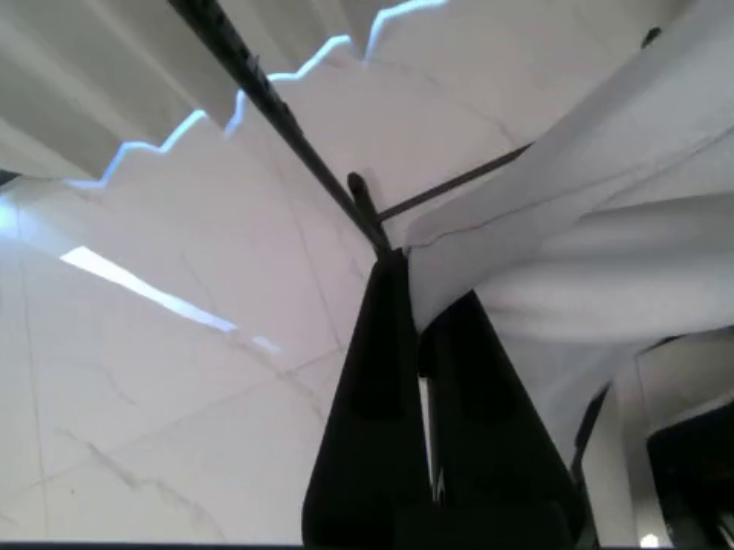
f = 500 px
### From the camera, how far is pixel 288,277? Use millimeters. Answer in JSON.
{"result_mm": 1153}

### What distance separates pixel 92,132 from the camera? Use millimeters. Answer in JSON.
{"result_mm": 1306}

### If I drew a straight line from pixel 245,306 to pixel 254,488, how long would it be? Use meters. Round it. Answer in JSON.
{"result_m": 0.40}

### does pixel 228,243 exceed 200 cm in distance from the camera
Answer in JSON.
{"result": false}

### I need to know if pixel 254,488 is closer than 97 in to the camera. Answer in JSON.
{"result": true}

